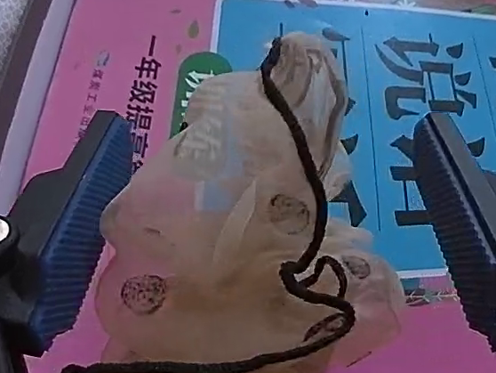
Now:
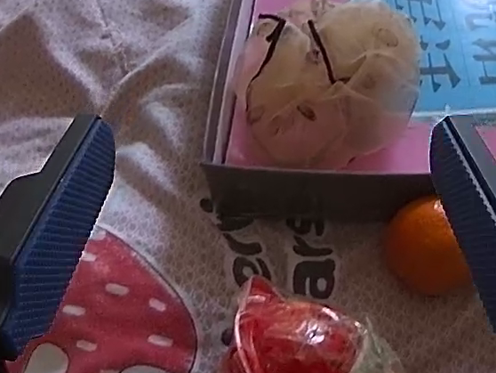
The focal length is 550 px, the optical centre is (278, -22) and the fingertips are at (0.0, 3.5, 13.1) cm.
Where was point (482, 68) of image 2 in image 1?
[402, 193]
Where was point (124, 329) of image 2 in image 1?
out of view
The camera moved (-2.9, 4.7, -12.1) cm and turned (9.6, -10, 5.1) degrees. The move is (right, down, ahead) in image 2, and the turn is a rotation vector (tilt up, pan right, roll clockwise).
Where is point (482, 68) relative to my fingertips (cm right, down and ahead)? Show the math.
In image 1: (402, 193)
Lens distortion: noticeable, but triangulation still works here
With the camera's turn undone = (402, 193) rotated by (-9.6, 10, -5.1) degrees = (551, 308)
Shift in y = 308 - 68 = 240 px
Pixels from centre = 308 - (-22) = 330 px
Depth = (focal length * move down - pixels from centre * move ahead) / shift = (550 * 4.7 - 330 * (-12.1)) / 240 = (2585 - (-3993)) / 240 = 6578 / 240 = 27.4 cm
Right of the camera ~ 10.8 cm
Down from the camera ~ 4.7 cm
Offset = (right, down, depth) - fingertips = (10.8, 4.7, 27.4) - (0.0, 3.5, 13.1) = (10.8, 1.2, 14.3) cm
Between the fingers? no
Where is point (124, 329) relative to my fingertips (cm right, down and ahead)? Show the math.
In image 1: out of view, so can't triangulate
Depth by eye ~ 16.6 cm
Right of the camera ~ -5.6 cm
Down from the camera ~ 12.8 cm
Offset = (right, down, depth) - fingertips = (-5.6, 12.8, 16.6) - (0.0, 3.5, 13.1) = (-5.6, 9.3, 3.5) cm
Between the fingers? no
